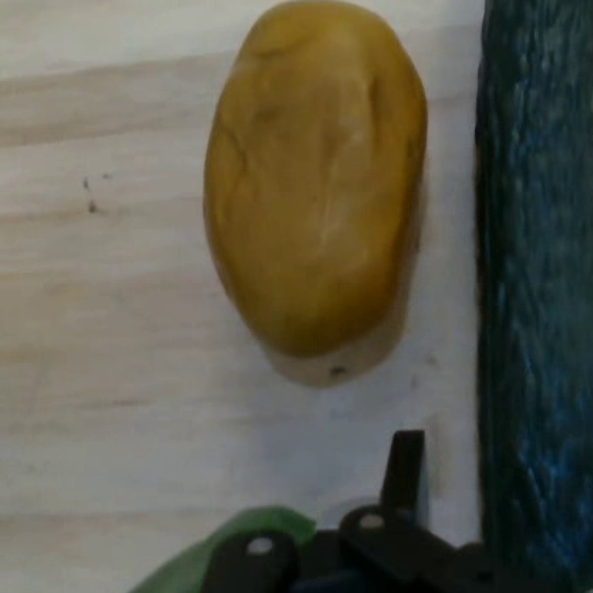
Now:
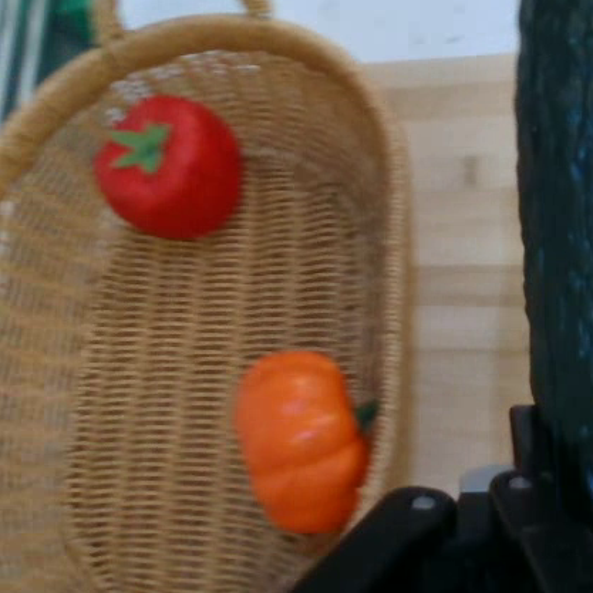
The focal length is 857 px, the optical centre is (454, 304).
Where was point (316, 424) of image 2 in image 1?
out of view
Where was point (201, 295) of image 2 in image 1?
out of view
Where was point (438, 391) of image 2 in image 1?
out of view
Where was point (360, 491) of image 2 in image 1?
out of view
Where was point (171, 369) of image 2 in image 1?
out of view
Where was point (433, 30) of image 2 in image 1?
out of view
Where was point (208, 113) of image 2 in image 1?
out of view
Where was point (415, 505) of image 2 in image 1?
on the gripper
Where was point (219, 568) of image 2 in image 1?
out of view
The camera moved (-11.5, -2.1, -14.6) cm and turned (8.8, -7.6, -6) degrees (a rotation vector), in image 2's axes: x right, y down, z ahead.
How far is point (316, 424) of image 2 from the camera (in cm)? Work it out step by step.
In image 1: out of view, so can't triangulate
Depth ≈ 35.6 cm
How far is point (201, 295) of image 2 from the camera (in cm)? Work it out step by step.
In image 1: out of view, so can't triangulate
Depth ≈ 49.2 cm
